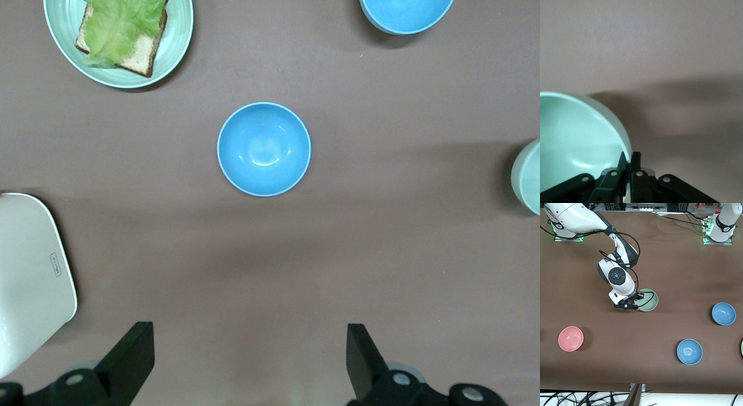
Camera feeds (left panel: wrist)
The width of the blue bowl at pixel (265, 149) is 5.3 in.
